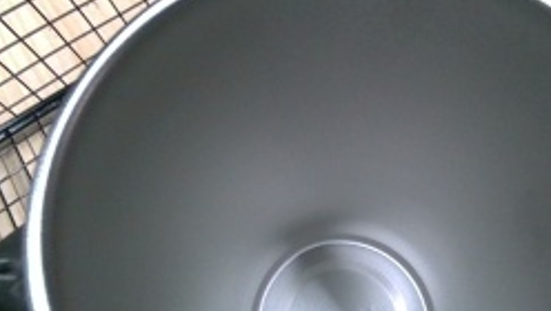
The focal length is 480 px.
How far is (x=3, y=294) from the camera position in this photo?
6.1 centimetres

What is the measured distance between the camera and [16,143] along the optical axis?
8.81 inches

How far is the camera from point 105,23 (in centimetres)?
24.4

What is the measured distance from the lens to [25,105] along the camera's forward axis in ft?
0.79

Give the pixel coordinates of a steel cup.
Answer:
[378,194]

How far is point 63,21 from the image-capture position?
0.858 ft

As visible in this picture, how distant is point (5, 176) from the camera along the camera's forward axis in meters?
0.22

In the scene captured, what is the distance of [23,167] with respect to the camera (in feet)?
0.72
